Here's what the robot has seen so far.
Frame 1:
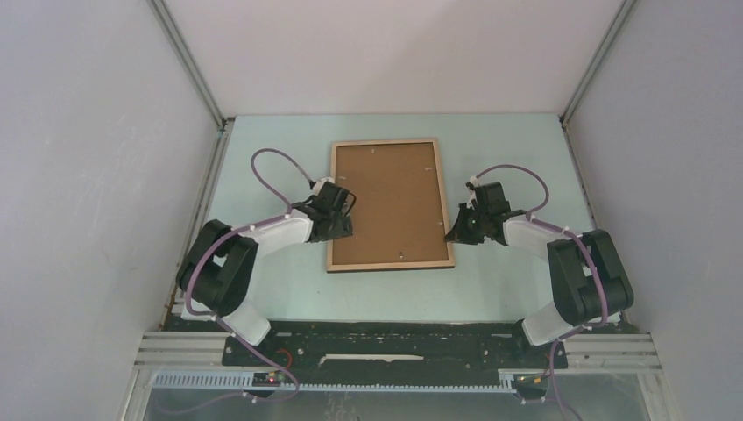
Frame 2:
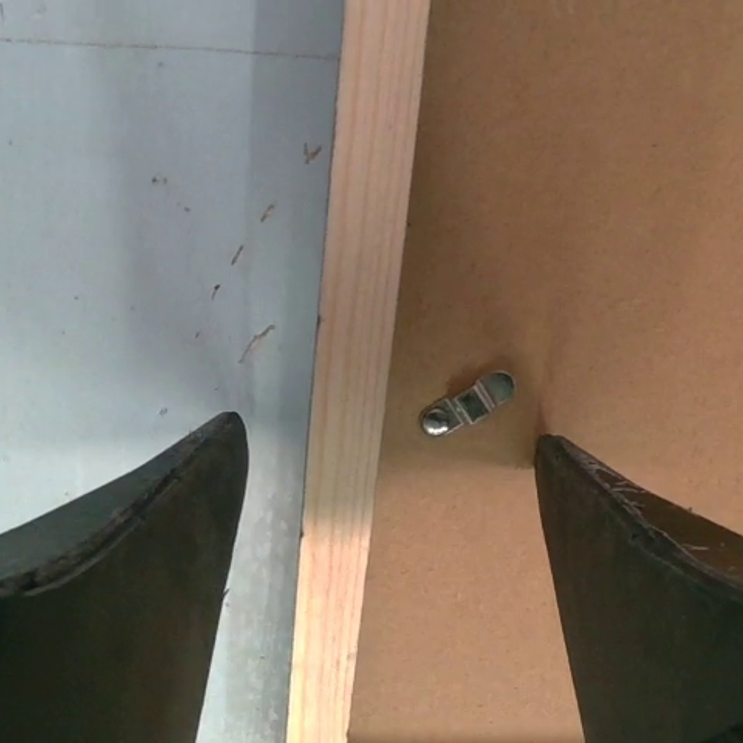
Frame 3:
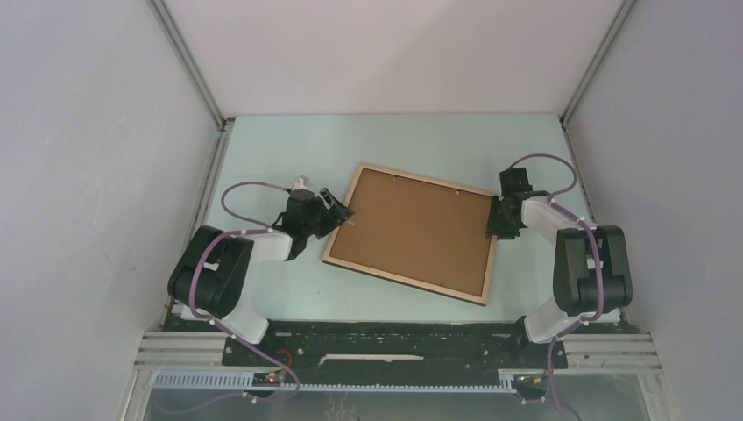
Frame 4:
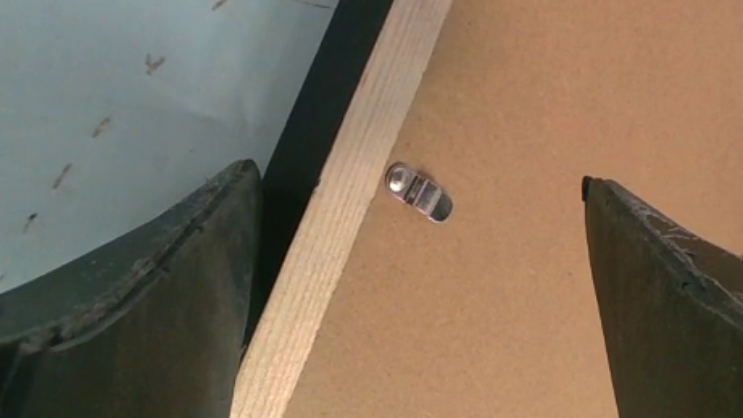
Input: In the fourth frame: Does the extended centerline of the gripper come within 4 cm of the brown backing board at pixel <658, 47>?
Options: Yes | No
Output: No
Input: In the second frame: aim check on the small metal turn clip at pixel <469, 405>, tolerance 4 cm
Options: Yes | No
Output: Yes
